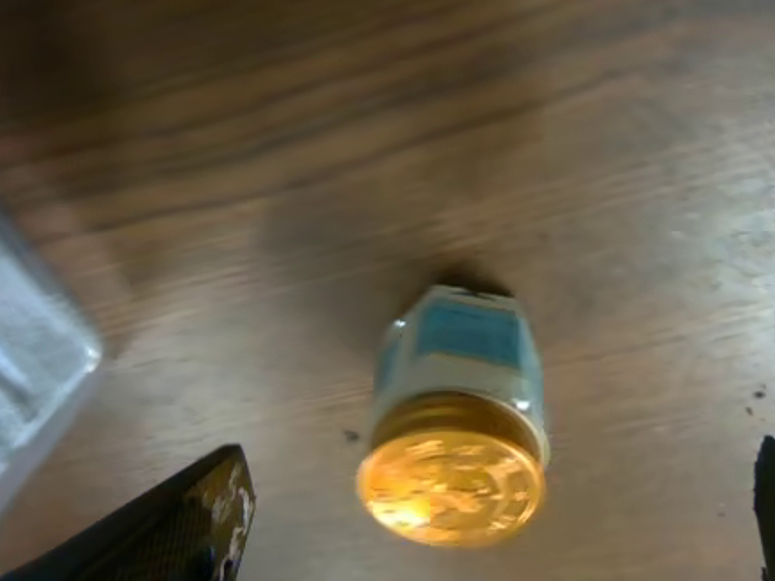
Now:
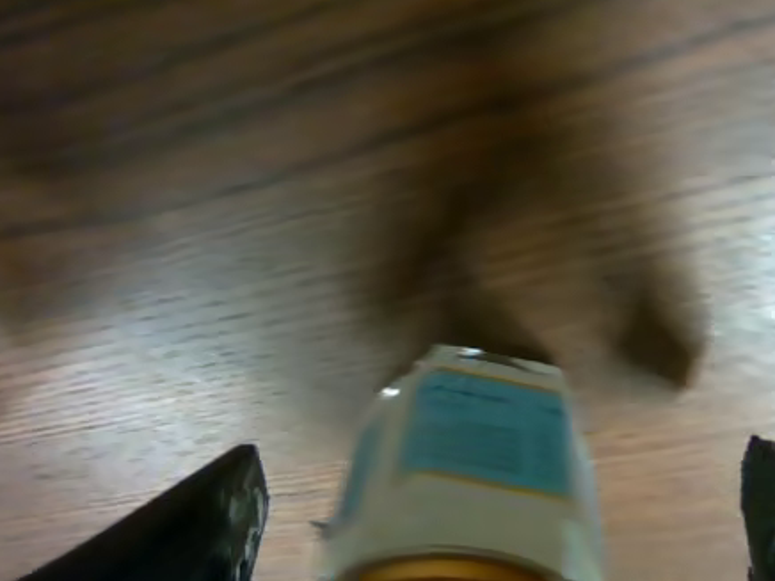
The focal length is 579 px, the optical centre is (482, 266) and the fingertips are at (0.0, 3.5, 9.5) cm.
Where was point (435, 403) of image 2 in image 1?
[436, 318]
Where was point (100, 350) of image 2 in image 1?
[198, 300]
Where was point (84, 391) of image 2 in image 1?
[184, 332]
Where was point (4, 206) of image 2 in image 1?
[144, 198]
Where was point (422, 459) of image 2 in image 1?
[431, 345]
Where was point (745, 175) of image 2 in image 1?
[628, 165]
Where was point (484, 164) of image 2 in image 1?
[463, 162]
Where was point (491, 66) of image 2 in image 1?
[469, 100]
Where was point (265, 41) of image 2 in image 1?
[327, 88]
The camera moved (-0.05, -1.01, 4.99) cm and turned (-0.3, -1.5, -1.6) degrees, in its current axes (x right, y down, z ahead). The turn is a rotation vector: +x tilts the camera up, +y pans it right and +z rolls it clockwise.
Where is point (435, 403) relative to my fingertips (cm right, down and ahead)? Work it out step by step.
In image 1: (436, 318)
Lens distortion: small
Without the rotation = (436, 318) rotated by (0.3, 1.5, 1.6) degrees = (450, 314)
Shift in y = 314 − 403 = -89 px
Pixels from centre = 314 − 266 = 48 px
Depth = (focal length × move down − pixels from centre × move ahead) ÷ shift = (579 × (-1.01) − 48 × 4.99) ÷ (-89) = (-584.79 − 239.52) ÷ (-89) = -824.31 ÷ (-89) = 9.3 cm
Right of the camera = (x − centre x) × depth ÷ focal length = (435 − 482) × 9.3 ÷ 579 = -0.8 cm
Down from the camera = (y − centre y) × depth ÷ focal length = (403 − 266) × 9.3 ÷ 579 = 2.2 cm
Offset = (right, down, depth) − fingertips = (-0.8, 2.2, 9.3) − (0.0, 3.5, 9.5) = (-0.8, -1.3, -0.2) cm
Between the fingers? maybe
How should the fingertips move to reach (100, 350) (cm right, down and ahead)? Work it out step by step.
In image 1: (198, 300)
Lens distortion: small
Without the rotation = (198, 300) rotated by (0.3, 1.5, 1.6) degrees = (216, 289)
Shift in x = 216 − 100 = 116 px
Pixels from centre = 216 − 482 = -266 px
Depth = (focal length × move right − pixels from centre × move ahead) ÷ shift = (579 × (-0.05) − (-266) × 4.99) ÷ 116 = (-28.95 − (-1327.34)) ÷ 116 = 1298.39 ÷ 116 = 11.2 cm
Right of the camera = (x − centre x) × depth ÷ focal length = (100 − 482) × 11.2 ÷ 579 = -7.4 cm
Down from the camera = (y − centre y) × depth ÷ focal length = (350 − 266) × 11.2 ÷ 579 = 1.6 cm
Offset = (right, down, depth) − fingertips = (-7.4, 1.6, 11.2) − (0.0, 3.5, 9.5) = (-7.4, -1.9, 1.7) cm
Between the fingers? no
